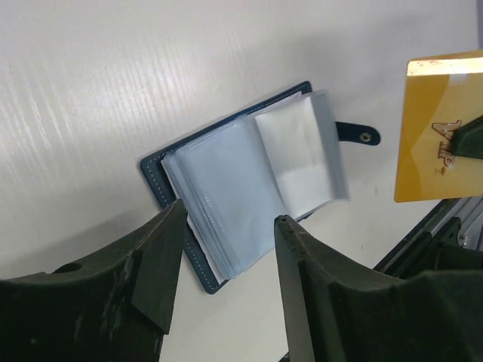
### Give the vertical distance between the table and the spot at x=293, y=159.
Roughly 0.016 metres.

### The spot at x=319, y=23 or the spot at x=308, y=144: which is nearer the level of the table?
The spot at x=319, y=23.

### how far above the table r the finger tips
Roughly 0.055 metres.

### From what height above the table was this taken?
Roughly 0.177 metres.

